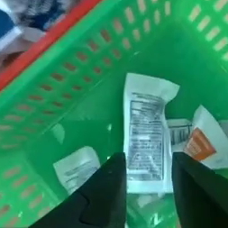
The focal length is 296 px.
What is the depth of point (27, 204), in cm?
15.5
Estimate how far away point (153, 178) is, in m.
0.16
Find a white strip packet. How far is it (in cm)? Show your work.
Location: (148, 133)
Edges: (144, 194), (152, 77)
Apparent size = sqrt((152 - 144)**2 + (194 - 77)**2) = 117 px
Actual size ~ 6.2 cm
Distance from the camera = focal length * actual size / apparent size = 296 * 6.2 / 117 = 15.7 cm
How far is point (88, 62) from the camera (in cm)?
14.1
